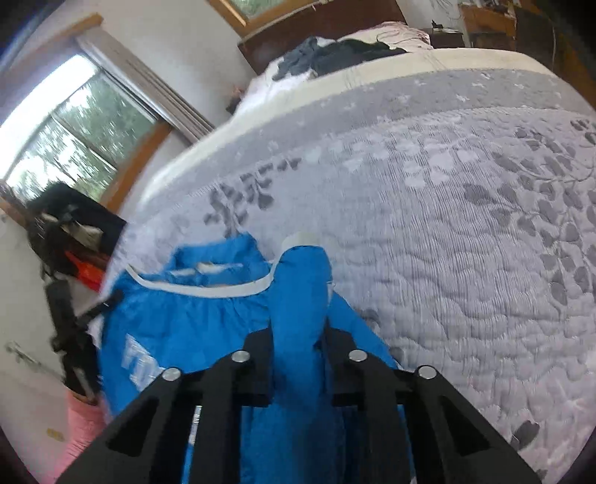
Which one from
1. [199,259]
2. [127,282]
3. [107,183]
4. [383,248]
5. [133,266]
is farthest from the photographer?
[107,183]

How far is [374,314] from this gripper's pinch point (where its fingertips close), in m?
0.063

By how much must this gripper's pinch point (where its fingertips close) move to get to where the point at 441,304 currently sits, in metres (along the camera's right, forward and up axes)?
(0.099, 0.005, 0.002)

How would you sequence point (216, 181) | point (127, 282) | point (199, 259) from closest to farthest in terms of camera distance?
1. point (199, 259)
2. point (127, 282)
3. point (216, 181)

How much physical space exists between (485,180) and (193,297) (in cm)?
31.2

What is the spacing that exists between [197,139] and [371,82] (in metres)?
2.009

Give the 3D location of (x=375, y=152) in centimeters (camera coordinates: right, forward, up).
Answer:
(8.6, 22.5, 11.3)

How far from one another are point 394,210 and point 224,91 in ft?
9.878

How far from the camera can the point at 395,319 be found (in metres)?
0.148

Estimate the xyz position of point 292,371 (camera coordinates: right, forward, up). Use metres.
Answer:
(-0.003, 0.091, -0.052)

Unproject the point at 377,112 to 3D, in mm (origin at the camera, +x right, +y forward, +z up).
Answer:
(107, 254, 193)

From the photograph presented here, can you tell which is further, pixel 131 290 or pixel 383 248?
pixel 131 290

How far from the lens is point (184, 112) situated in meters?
1.653

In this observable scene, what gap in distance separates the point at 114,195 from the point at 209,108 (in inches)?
57.06

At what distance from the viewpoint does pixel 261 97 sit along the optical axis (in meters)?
1.593

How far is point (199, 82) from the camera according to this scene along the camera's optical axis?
187.4 cm

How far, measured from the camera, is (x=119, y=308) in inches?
11.76

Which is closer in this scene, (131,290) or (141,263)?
(131,290)

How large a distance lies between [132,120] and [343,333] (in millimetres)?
2433

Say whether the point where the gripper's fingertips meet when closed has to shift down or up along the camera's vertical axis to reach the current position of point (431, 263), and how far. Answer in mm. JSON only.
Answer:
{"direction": "up", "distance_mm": 30}

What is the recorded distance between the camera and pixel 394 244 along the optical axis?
17.3 centimetres

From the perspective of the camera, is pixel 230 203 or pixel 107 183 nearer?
pixel 230 203

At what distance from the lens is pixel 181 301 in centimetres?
23.4

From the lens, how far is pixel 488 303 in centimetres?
11.4

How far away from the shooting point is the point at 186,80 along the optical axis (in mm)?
1720

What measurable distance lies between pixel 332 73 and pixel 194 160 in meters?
0.455

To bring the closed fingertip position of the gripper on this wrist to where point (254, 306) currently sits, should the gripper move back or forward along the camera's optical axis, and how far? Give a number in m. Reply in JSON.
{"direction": "forward", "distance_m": 0.053}
